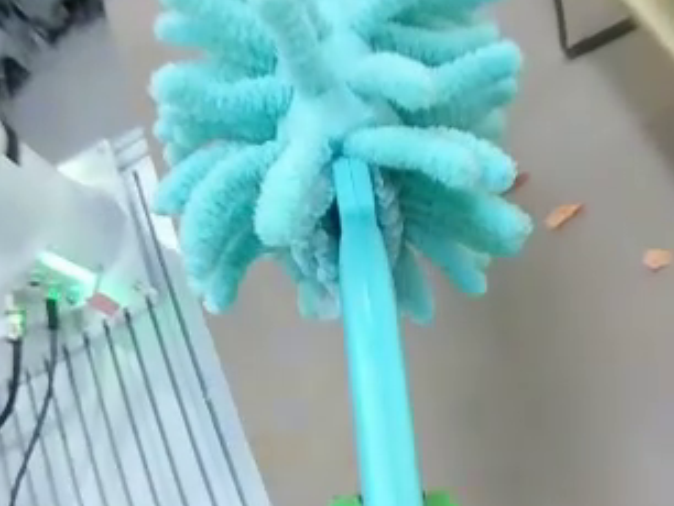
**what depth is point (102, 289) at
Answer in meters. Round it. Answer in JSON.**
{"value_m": 0.87}

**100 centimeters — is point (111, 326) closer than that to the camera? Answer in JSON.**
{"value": true}

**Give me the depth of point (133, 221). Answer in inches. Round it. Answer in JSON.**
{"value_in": 36}

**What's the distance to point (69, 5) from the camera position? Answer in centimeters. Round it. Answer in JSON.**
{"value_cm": 235}

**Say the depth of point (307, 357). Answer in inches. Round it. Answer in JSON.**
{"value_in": 24}

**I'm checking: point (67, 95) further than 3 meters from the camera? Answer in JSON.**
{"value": false}

